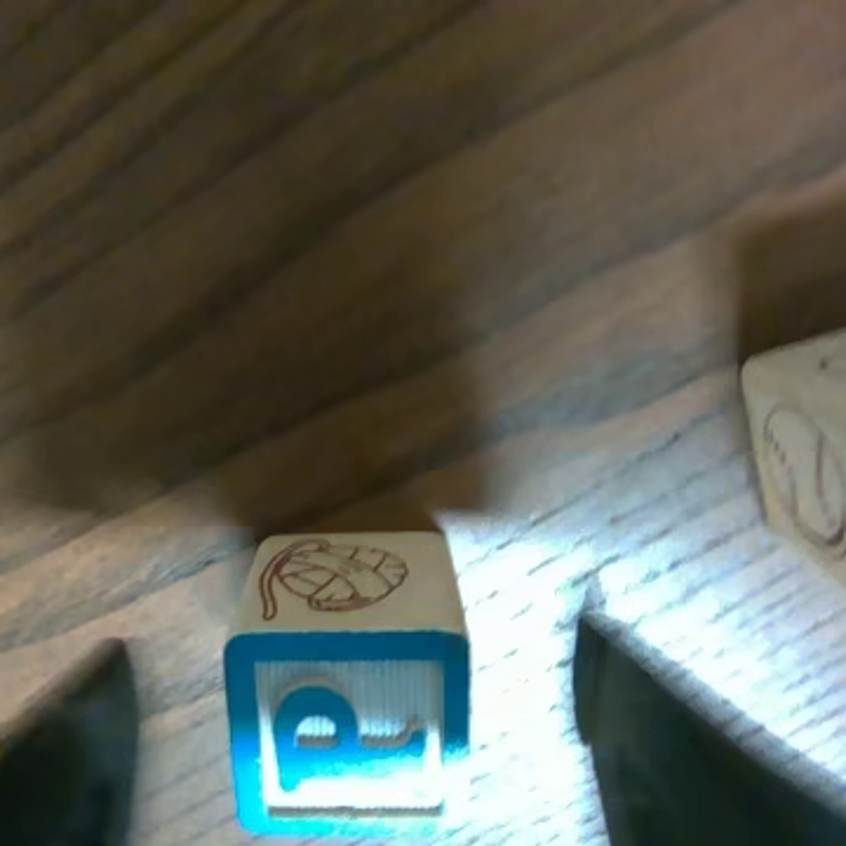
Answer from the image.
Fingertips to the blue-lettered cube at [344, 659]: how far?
8 mm
